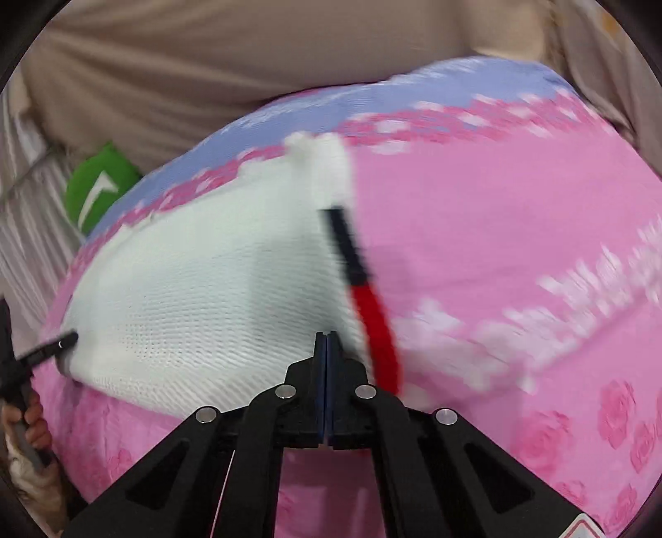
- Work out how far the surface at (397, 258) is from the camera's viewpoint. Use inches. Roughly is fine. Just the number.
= 6
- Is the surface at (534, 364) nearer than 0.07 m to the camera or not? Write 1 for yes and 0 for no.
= 0
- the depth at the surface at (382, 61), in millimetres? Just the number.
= 385
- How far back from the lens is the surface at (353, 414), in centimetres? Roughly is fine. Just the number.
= 7
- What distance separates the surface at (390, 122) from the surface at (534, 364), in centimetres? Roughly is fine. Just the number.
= 31
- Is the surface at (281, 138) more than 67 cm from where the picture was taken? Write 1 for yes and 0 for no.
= 0
